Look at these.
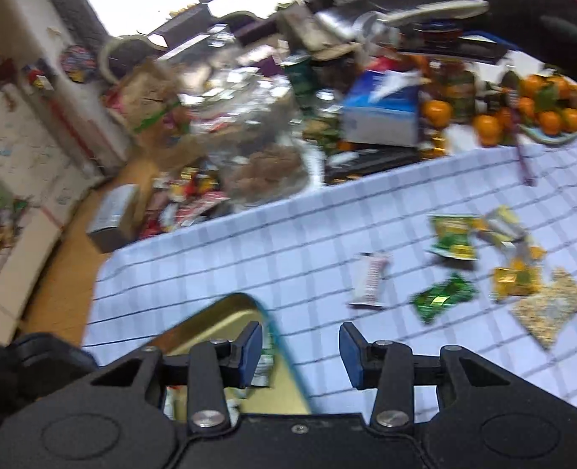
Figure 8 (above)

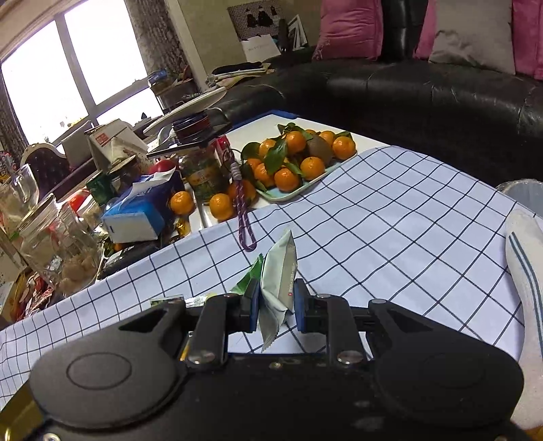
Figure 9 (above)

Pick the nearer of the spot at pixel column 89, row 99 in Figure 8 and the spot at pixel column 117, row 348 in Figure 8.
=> I'd say the spot at pixel column 117, row 348 in Figure 8.
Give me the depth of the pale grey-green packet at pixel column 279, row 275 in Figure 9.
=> Roughly 13.1 centimetres.
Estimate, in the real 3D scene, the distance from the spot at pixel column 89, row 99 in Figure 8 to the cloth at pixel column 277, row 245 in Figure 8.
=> Around 241.6 centimetres, point to point.
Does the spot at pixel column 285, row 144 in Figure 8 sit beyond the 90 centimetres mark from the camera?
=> No
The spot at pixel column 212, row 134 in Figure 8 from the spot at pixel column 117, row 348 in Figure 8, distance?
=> Roughly 32.6 centimetres in a straight line.
